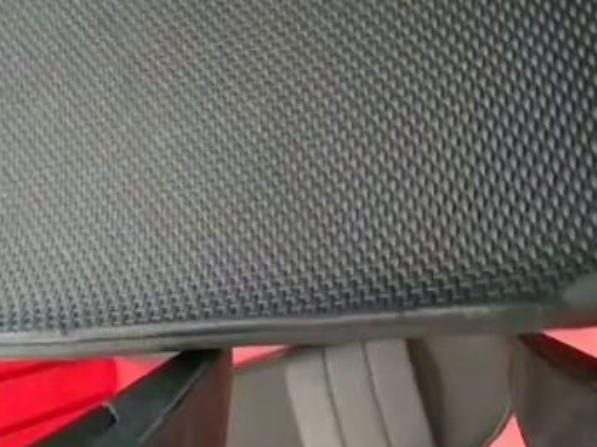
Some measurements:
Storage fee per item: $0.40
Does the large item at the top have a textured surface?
Yes, it does.

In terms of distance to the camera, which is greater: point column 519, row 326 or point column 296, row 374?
Point column 296, row 374.

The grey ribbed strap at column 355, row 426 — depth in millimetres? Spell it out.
Three hundred twenty-five millimetres.

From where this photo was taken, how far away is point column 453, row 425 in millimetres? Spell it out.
Three hundred thirty-one millimetres.

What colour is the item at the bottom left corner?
The item at the bottom left corner is red.

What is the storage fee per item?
$0.40 per item

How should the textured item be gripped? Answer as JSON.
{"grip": "pinch along the edge", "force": "gentle"}

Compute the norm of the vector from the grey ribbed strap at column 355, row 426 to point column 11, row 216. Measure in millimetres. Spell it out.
Two hundred sixty-seven millimetres.

